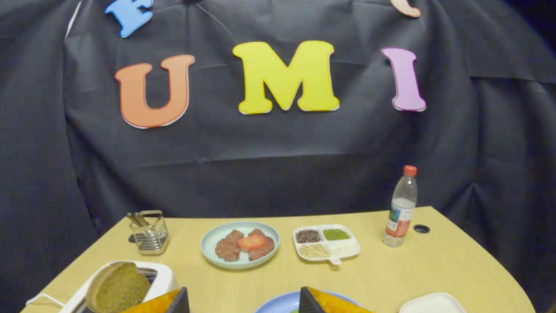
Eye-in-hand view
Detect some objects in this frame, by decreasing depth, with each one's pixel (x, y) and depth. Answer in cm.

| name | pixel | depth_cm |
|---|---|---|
| orange letter U | [135, 111] | 75.3 |
| yellow letter M | [308, 67] | 70.1 |
| white bowl | [210, 239] | 61.5 |
| red meat slice | [227, 248] | 56.8 |
| metal wire basket | [152, 238] | 54.2 |
| white divided tray | [338, 250] | 52.6 |
| plastic bottle | [404, 198] | 47.0 |

